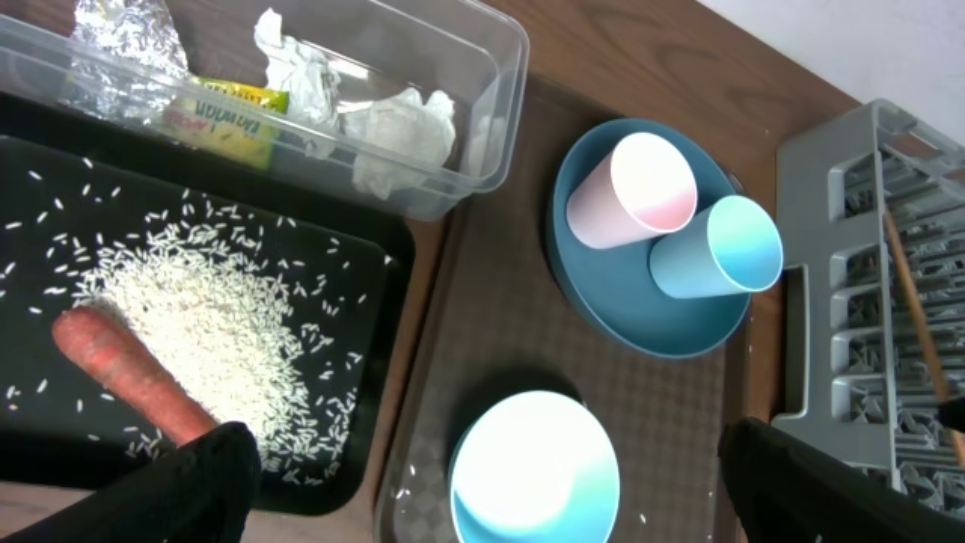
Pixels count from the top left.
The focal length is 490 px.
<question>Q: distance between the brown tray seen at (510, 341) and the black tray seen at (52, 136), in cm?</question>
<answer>32.4 centimeters</answer>
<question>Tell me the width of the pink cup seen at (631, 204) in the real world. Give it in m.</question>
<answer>0.096 meters</answer>
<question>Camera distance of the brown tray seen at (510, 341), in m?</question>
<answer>0.378 meters</answer>
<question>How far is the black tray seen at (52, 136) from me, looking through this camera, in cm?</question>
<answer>29.3 centimeters</answer>
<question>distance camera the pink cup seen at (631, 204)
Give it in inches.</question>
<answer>14.1 inches</answer>
